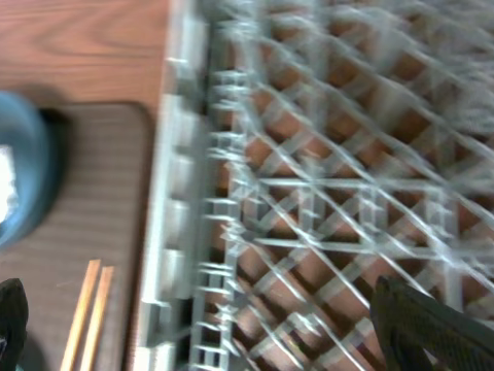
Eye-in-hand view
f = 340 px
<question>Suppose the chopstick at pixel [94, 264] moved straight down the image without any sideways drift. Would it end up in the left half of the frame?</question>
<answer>yes</answer>
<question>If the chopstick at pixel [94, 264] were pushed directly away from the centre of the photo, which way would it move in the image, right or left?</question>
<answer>left</answer>
